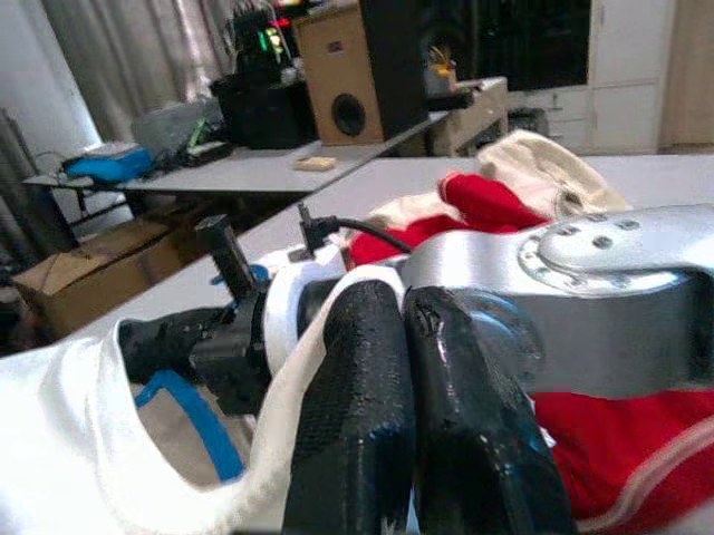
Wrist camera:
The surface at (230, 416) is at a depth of 19 centimeters.
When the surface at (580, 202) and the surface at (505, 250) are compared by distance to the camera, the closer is the surface at (505, 250).
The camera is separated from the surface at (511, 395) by 6 centimeters.
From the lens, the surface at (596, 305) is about 14 centimeters away.
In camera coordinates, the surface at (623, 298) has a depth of 14 centimeters.
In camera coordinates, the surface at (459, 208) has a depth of 40 centimeters.
